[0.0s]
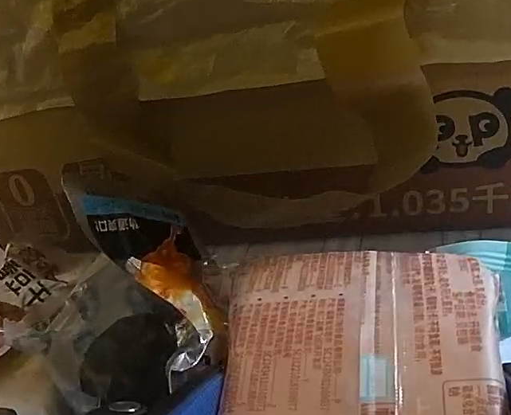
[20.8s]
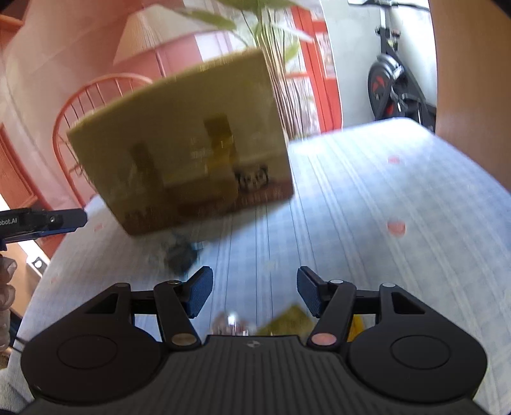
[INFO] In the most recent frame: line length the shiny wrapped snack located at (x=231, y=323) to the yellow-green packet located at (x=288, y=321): 2.3in
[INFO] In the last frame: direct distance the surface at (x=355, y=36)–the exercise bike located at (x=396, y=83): 22.8in
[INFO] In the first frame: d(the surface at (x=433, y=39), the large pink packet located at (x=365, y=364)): 4.9in
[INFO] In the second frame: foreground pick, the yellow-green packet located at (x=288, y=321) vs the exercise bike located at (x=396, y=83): the yellow-green packet
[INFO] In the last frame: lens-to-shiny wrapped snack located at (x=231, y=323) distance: 9.0in
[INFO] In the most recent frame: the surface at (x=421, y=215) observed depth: 10.1in
